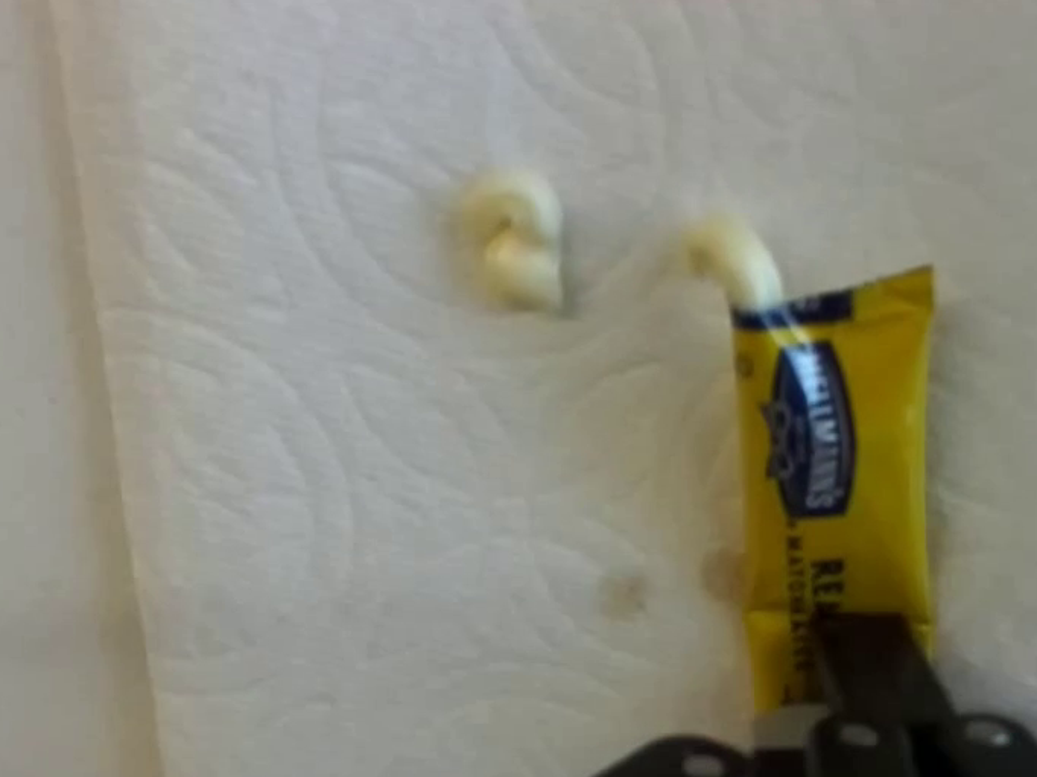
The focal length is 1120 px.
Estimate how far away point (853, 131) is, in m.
0.14
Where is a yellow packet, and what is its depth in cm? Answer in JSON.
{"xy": [829, 350], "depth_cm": 14.9}
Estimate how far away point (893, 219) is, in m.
0.15
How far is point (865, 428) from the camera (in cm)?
15.1
